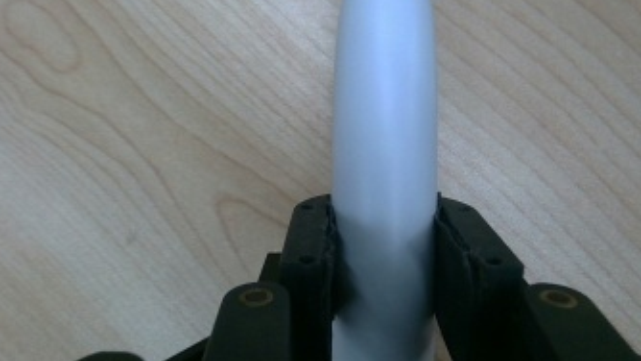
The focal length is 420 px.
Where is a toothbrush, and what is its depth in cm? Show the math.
Location: (382, 194)
Edges: (332, 203), (434, 203)
Size in pixels = 434 − 332 = 102 px
True size ≈ 2.1 cm
Depth = focal length × true size ÷ size in pixels = 420 × 2.1 ÷ 102 = 8.6 cm
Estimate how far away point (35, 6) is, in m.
0.11
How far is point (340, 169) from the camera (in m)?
0.09
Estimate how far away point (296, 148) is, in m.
0.11
